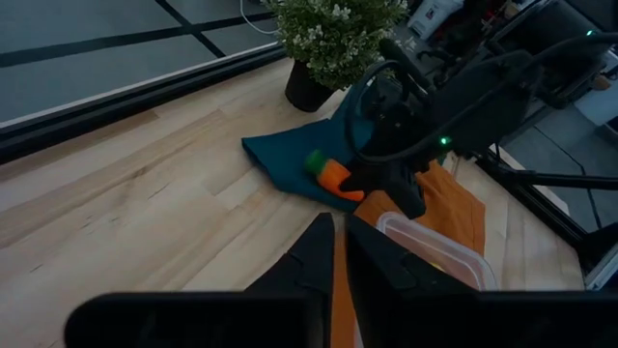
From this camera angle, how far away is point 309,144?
17.84 inches

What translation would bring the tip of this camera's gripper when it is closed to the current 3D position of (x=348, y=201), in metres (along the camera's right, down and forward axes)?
(0.039, 0.013, 0.305)

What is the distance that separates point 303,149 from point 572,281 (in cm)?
58.1

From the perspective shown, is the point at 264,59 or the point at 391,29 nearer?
the point at 391,29

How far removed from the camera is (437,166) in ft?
1.880

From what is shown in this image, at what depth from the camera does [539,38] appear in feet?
0.906

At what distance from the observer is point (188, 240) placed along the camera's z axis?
0.299 metres

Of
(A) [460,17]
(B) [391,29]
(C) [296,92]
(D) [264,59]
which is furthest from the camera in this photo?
(A) [460,17]

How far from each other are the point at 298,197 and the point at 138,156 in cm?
18.5

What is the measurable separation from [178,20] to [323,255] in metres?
2.408

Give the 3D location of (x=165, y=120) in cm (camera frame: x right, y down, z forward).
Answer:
(-17.2, -6.7, 36.8)

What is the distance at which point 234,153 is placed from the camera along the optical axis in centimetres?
38.8

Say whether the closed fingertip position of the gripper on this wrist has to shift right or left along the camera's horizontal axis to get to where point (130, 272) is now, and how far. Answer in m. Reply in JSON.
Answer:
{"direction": "left", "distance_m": 0.161}

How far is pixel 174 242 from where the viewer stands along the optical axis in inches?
11.45

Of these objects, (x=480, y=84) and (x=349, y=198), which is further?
(x=349, y=198)

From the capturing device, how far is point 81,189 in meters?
0.280

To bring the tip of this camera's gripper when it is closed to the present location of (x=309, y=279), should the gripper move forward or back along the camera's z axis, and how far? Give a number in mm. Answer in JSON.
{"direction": "back", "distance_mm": 47}

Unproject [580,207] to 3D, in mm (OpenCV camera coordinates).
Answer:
(2741, 307, 3142)

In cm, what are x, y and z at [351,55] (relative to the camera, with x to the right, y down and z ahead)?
(4.8, -14.8, 38.1)

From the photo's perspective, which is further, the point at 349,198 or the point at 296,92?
the point at 296,92

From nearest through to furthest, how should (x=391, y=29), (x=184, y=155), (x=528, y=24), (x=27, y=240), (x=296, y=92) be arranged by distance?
1. (x=27, y=240)
2. (x=528, y=24)
3. (x=184, y=155)
4. (x=391, y=29)
5. (x=296, y=92)

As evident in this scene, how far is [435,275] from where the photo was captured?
0.065 meters

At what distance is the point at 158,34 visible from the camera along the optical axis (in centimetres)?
187.2

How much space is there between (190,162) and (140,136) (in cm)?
5.9

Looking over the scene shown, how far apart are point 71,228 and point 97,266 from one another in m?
0.040

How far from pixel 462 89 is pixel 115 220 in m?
0.318

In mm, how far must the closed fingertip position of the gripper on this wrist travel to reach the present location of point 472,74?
205
